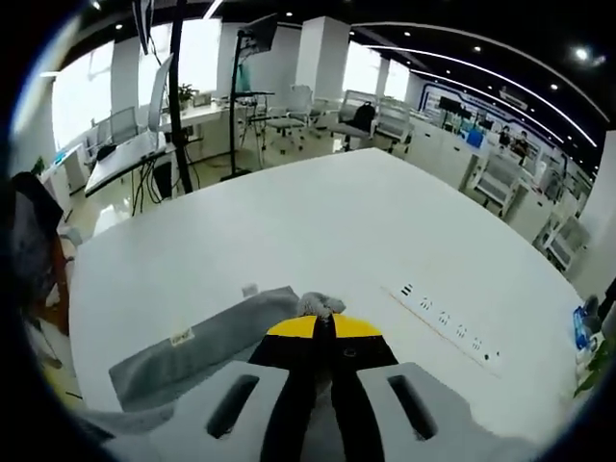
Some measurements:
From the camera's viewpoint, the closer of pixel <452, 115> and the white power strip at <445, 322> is the white power strip at <445, 322>.
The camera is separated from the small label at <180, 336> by 19.4 centimeters.
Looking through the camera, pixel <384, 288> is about 30.2 centimeters away.
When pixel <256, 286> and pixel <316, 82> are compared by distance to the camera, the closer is pixel <256, 286>.
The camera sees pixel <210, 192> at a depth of 45.7 centimeters.
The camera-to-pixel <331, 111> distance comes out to 261.5 centimeters.
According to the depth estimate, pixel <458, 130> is 403.9 centimeters from the camera.
